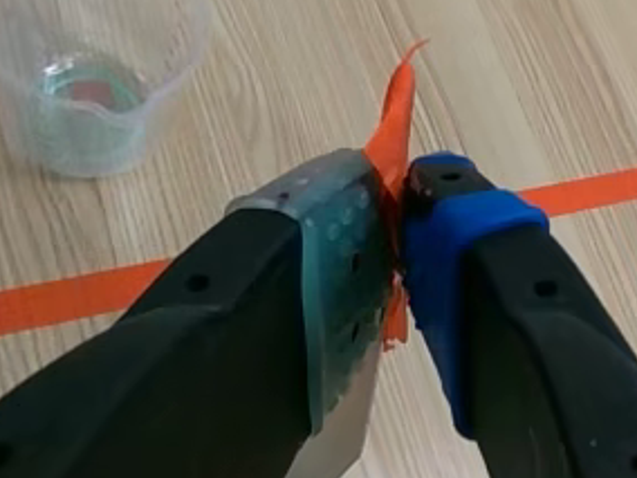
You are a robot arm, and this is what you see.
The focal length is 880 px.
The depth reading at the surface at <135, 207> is 44 centimeters.
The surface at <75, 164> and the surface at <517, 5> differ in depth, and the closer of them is the surface at <75, 164>.
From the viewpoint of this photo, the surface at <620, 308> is 48 centimeters away.
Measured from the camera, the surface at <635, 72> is 56 centimeters away.
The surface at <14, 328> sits 41 centimeters from the camera.
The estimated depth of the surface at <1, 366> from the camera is 40 centimeters.
